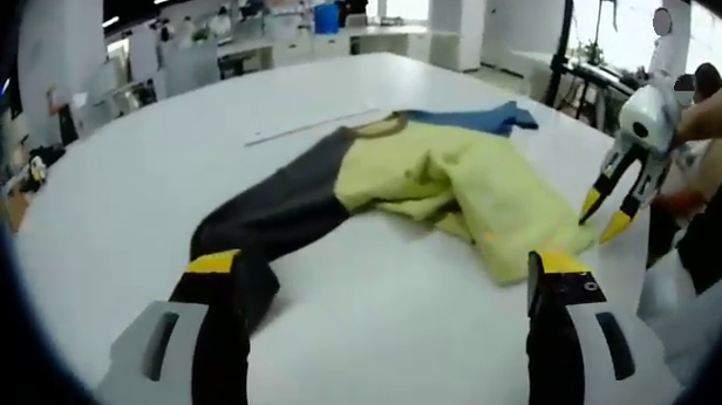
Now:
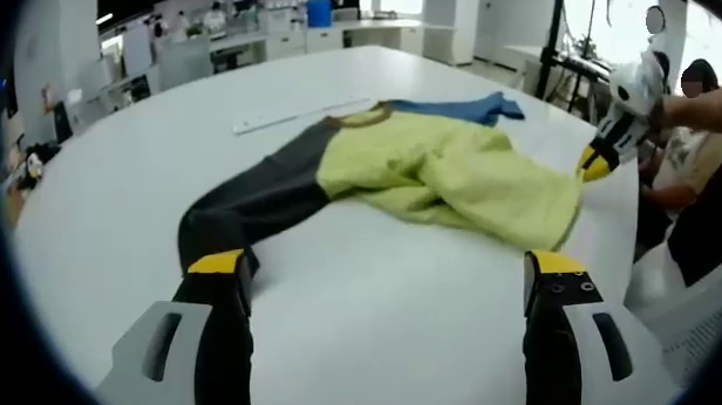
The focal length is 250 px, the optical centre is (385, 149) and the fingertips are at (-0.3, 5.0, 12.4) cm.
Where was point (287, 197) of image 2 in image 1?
[305, 211]
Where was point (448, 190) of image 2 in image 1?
[465, 202]
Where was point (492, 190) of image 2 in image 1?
[508, 202]
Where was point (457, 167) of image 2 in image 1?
[474, 178]
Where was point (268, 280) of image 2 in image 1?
[288, 299]
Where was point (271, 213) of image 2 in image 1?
[288, 229]
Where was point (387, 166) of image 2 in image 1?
[404, 178]
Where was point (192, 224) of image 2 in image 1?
[205, 239]
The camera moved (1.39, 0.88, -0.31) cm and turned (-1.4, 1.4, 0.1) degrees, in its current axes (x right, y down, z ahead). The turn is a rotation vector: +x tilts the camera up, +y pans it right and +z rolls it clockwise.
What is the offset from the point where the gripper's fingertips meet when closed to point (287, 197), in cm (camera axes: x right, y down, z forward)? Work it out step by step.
Match in image 1: (305, 211)
Lens distortion: too large to triangulate
Depth ≈ 25.4 cm
Right of the camera ≈ -10.6 cm
Down from the camera ≈ 5.2 cm
From the fingertips = (right, down, depth) - fingertips = (-10.6, 5.2, 25.4) - (-0.3, 5.0, 12.4) = (-10.3, 0.2, 13.0) cm
If I closed now, would that point be between the fingertips? no
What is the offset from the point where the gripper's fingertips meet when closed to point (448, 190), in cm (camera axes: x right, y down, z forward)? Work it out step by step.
Match in image 1: (465, 202)
Lens distortion: too large to triangulate
Depth ≈ 25.4 cm
Right of the camera ≈ 6.7 cm
Down from the camera ≈ 4.3 cm
From the fingertips = (right, down, depth) - fingertips = (6.7, 4.3, 25.4) - (-0.3, 5.0, 12.4) = (7.0, -0.7, 13.0) cm
If I closed now, would that point be between the fingertips? no
